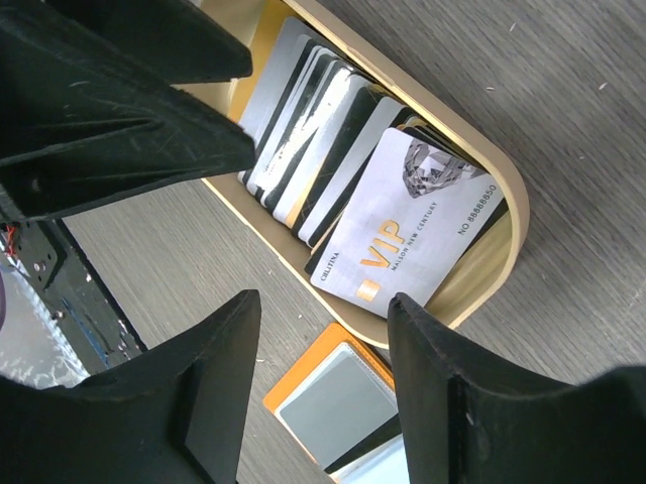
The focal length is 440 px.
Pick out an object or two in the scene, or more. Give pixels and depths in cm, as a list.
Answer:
- grey VIP card (409,227): 18.5 cm

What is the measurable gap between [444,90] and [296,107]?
0.229ft

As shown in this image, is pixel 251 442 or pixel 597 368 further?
pixel 251 442

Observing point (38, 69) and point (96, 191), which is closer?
point (38, 69)

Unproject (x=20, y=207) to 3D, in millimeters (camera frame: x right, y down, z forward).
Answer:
(-95, -11, 138)

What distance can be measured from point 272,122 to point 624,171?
0.520ft

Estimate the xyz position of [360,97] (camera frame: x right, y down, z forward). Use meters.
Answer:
(0.016, -0.062, 0.188)

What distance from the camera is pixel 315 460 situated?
29.7cm

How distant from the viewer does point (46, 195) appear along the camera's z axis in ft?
0.48

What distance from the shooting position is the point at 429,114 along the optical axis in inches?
6.40

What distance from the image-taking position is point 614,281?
7.17 inches

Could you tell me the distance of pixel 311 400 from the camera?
283 mm

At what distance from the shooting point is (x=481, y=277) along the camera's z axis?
7.17 inches

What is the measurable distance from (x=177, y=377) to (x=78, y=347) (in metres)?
0.45

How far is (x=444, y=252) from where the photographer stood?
0.615 ft

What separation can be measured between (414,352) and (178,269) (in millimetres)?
273

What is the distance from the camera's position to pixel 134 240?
35.8cm

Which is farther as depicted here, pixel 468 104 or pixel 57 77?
pixel 468 104
